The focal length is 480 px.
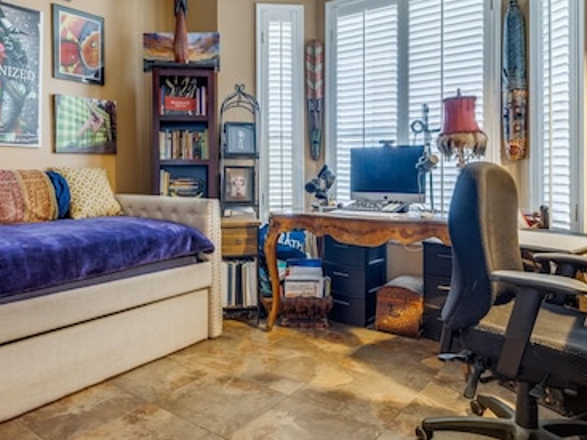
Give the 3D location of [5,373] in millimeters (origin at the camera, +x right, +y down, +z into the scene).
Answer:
(-1205, 639, 1933)

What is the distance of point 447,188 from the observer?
11.8 ft

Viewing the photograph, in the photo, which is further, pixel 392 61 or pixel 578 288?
pixel 392 61

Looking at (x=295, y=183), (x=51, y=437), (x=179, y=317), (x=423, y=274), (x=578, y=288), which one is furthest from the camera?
(x=295, y=183)

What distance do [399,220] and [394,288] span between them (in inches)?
23.4

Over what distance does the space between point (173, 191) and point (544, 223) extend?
2.47 metres

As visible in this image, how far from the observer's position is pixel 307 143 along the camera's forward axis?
4.11 m

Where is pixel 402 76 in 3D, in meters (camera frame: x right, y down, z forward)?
(0.81, -1.10, 3.67)

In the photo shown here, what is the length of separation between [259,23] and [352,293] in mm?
2348

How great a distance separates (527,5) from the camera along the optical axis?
3.13 metres

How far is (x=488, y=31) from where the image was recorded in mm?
3324

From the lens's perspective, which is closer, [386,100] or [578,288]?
[578,288]

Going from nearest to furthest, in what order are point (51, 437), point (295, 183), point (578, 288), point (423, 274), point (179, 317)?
point (578, 288)
point (51, 437)
point (179, 317)
point (423, 274)
point (295, 183)

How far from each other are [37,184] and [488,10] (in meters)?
3.22

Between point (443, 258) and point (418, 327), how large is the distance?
452 millimetres

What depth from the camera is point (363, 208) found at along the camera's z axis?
3317 mm

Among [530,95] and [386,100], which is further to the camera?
[386,100]

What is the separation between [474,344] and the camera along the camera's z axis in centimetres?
171

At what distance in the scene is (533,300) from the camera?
61.1 inches

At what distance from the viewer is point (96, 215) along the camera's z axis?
3.09m

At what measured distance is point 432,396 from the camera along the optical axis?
2.37 meters

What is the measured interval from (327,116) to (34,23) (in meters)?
2.36

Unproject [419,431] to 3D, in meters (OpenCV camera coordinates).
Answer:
(0.47, 0.80, 1.99)
